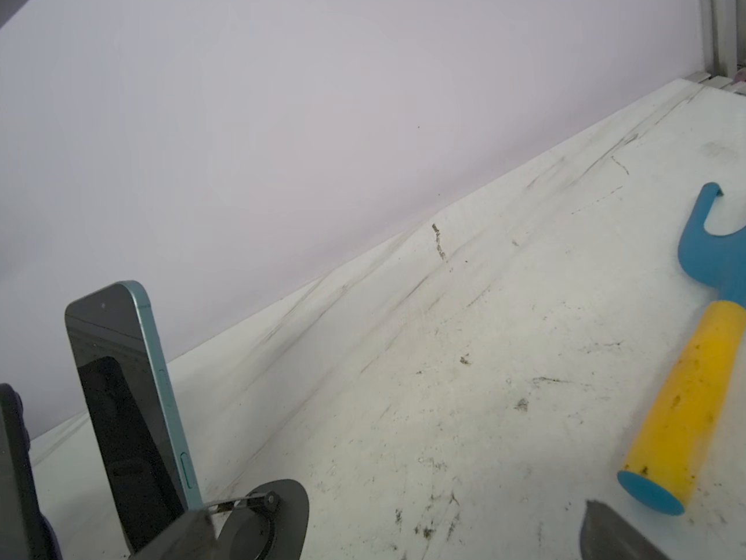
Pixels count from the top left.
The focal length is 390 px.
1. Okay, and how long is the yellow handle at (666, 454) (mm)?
around 103 millimeters
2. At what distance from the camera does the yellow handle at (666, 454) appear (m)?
around 0.161 meters
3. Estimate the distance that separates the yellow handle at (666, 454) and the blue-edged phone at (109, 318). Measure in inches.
around 10.6 inches
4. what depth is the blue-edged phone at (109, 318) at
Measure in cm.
around 20.5 centimeters
